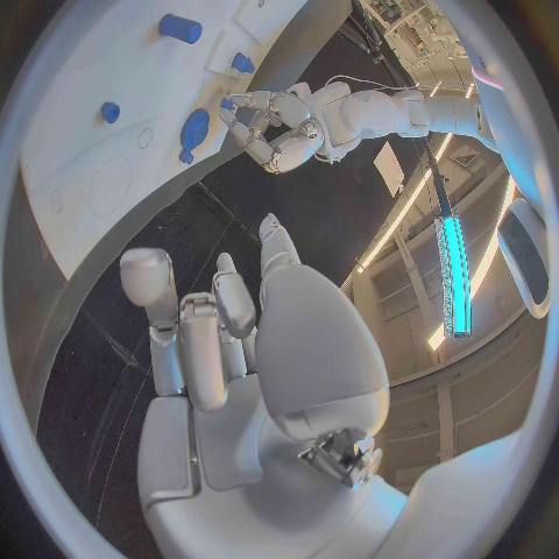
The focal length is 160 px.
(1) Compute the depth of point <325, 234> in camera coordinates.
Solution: Estimated at 1058 millimeters.
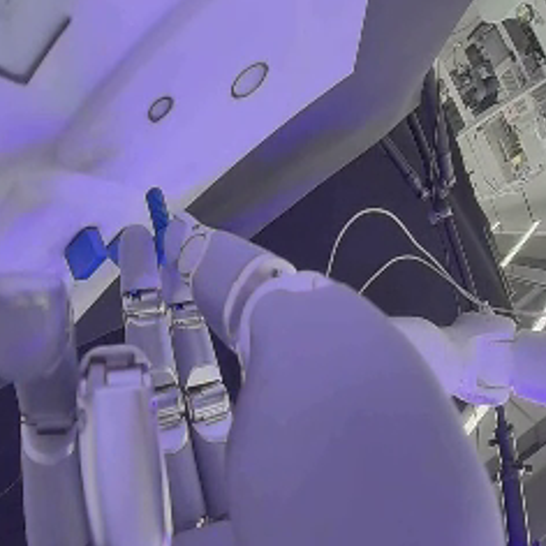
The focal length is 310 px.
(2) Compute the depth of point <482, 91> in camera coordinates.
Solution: Estimated at 2870 millimeters.
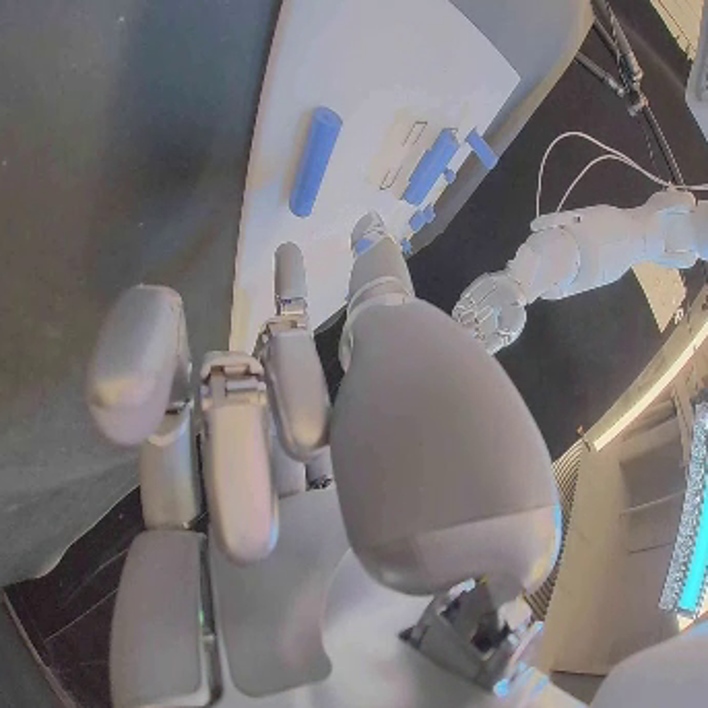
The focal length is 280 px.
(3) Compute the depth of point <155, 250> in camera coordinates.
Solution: Estimated at 100 millimeters.
